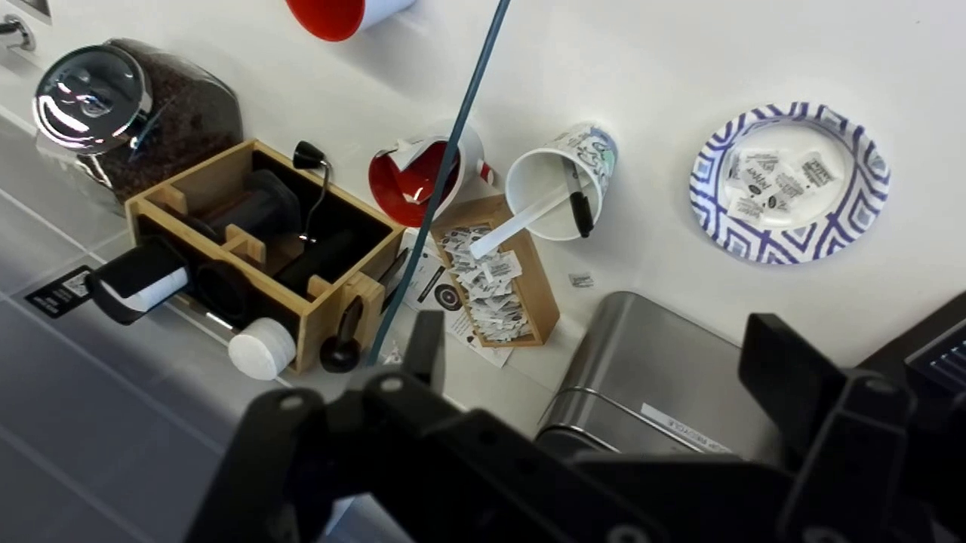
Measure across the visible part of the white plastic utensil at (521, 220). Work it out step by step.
Physical size ~ 10.6 cm
Opposite edges: (471, 254), (568, 189)
Size in pixels = sqrt((568 - 471)**2 + (254 - 189)**2) = 117 px
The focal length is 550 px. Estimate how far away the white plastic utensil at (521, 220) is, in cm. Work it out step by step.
Depth = focal length * physical size / size in pixels = 550 * 10.6 / 117 = 49.8 cm
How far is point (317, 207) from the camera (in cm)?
75.7
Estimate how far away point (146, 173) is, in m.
0.65
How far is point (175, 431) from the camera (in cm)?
63.3
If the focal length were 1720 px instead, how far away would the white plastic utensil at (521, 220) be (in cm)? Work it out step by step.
Depth = focal length * physical size / size in pixels = 1720 * 10.6 / 117 = 155.8 cm
